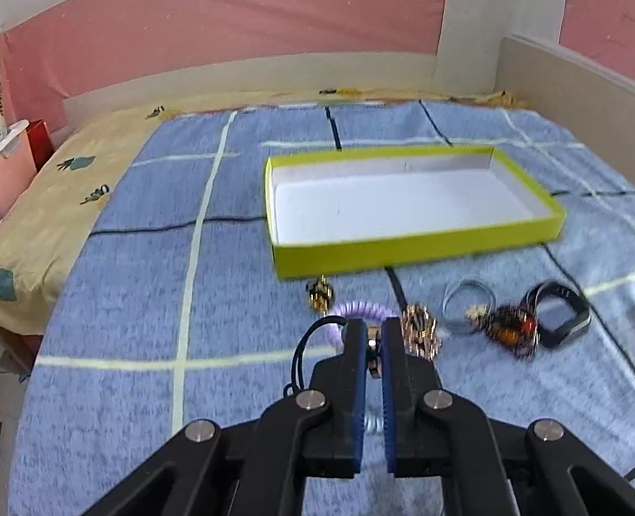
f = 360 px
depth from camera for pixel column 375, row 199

~35.8 cm.

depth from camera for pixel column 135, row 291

~27.2 cm.

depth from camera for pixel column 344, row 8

~116.0 cm.

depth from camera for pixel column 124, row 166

~100.4 cm.

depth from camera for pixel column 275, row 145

~45.4 cm.

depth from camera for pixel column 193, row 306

~26.1 cm.

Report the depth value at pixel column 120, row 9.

~104.8 cm.

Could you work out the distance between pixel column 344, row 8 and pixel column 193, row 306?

~136.6 cm.

